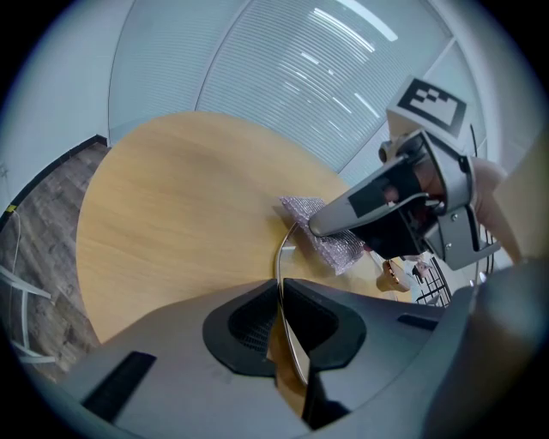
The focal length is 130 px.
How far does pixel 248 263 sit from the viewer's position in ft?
0.39

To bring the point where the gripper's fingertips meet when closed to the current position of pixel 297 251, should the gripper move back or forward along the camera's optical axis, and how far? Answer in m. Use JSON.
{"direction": "forward", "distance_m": 0.050}

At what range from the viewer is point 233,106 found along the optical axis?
595 mm

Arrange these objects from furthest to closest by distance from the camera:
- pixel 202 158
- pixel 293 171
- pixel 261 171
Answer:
pixel 293 171 → pixel 261 171 → pixel 202 158

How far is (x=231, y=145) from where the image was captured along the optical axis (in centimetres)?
26.0

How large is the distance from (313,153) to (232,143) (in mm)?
637

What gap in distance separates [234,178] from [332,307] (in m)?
0.20

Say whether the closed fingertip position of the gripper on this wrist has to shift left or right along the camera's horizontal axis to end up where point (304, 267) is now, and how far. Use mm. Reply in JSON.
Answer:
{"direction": "right", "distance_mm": 26}

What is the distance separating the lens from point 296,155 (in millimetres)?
488

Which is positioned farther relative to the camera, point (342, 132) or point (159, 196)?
point (342, 132)

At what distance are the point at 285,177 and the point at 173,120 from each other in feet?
1.01

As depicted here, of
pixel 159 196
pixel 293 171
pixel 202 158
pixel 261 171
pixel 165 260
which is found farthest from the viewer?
pixel 293 171

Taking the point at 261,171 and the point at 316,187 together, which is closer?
the point at 261,171

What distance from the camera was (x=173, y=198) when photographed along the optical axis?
11.7cm

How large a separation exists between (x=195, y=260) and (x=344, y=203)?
139mm

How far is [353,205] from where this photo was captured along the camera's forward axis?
0.331 feet

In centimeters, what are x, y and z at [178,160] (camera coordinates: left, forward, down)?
(14.0, 15.1, -8.3)

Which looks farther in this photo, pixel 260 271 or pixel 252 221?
pixel 252 221

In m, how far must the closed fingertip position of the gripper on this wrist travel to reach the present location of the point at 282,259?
0.03

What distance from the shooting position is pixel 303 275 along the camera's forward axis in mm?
141

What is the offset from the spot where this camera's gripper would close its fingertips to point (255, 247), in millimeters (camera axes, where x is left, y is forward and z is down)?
(31, 25, -22)

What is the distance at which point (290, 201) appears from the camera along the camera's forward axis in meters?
0.17

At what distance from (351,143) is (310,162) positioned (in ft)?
1.32

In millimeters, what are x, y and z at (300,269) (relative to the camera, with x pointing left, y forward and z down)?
(-28, 145, 61)

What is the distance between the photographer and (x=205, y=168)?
6.72 inches

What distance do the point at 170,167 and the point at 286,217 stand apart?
179mm

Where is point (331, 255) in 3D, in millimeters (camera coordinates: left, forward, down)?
(-59, 130, 40)
